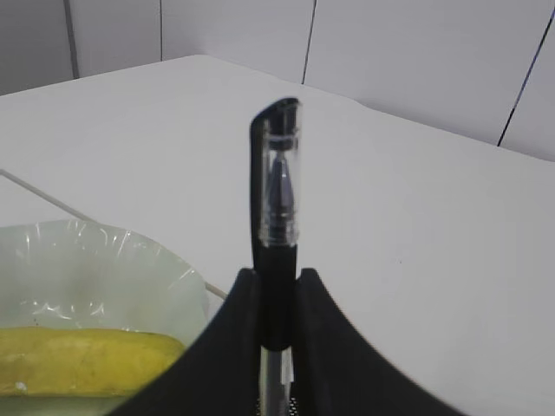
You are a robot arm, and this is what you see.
What distance is the surface at (413,159) from the camera at? Answer in millimetres. Use a full sentence.
Answer: The estimated depth of the surface at (413,159) from the camera is 652 mm.
how far away is the pen seen at (276,235) from the surface at (453,371)
Answer in millimetres. Use a full sentence.
Answer: As the crow flies, the surface at (453,371) to the pen seen at (276,235) is 283 mm.
So how far away from us is the pen seen at (276,235) in this picture? Answer in millimetres. Use a full sentence.
Answer: From the lens, the pen seen at (276,235) is about 107 mm away.
Give me the depth of the surface at (42,248). Answer in millimetres. Use a full sentence.
Answer: From where the picture was taken, the surface at (42,248) is about 324 mm away.
At what distance from the camera does the surface at (242,138) appear? Answer in millimetres. Use a full sentence.
Answer: The surface at (242,138) is at a depth of 643 mm.
Measure how far the surface at (413,159) and the surface at (347,141) are from each other. Answer in millimetres. Use a full sentence.
Answer: The surface at (413,159) and the surface at (347,141) sit about 105 mm from each other.
Next: the surface at (476,156) or the surface at (453,371), which is closer to the camera? Use a full sentence.
Answer: When the surface at (476,156) and the surface at (453,371) are compared by distance to the camera, the closer is the surface at (453,371).
